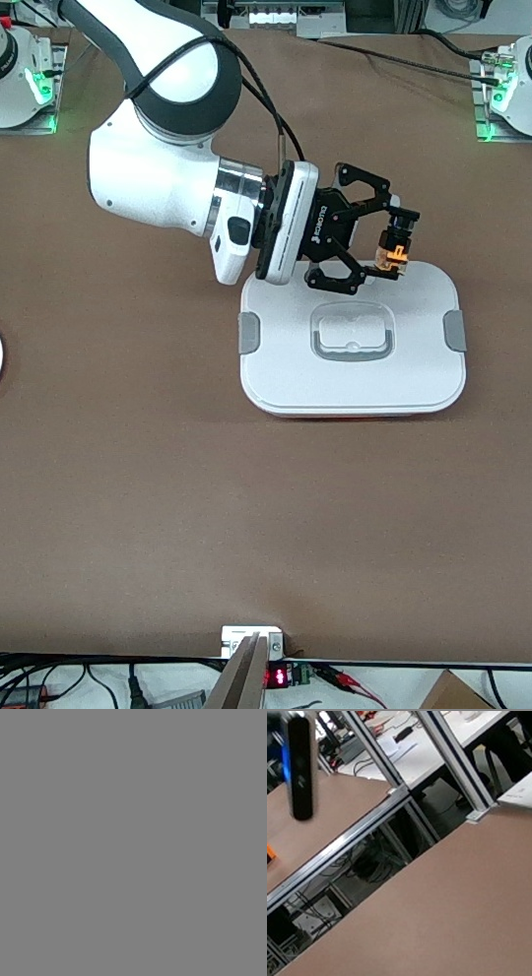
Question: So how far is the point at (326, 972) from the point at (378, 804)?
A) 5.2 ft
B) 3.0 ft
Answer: B) 3.0 ft

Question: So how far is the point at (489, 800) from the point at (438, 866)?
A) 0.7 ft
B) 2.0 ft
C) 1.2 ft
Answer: A) 0.7 ft

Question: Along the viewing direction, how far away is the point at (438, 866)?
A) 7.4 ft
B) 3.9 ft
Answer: B) 3.9 ft

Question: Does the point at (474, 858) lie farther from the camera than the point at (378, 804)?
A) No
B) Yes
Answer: A) No

